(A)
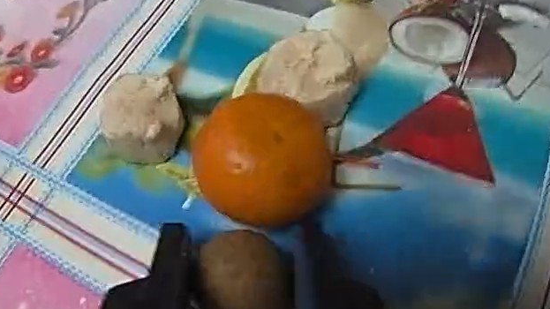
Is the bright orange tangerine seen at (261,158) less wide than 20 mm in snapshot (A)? No.
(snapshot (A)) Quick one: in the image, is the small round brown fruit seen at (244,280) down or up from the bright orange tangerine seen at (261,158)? Down.
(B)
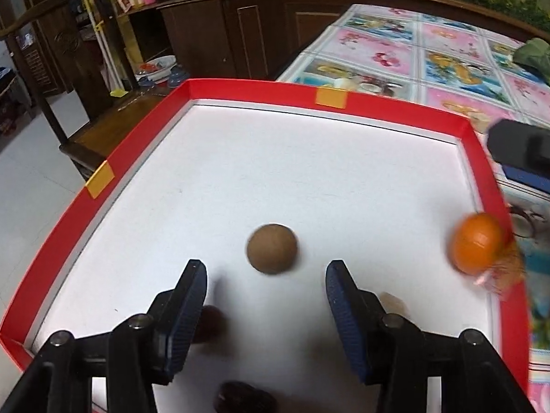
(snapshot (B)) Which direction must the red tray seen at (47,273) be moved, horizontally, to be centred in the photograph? Right.
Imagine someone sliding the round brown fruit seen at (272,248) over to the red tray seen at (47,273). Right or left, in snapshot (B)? Left.
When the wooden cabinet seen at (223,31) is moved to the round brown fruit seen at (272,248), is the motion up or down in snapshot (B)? Down.
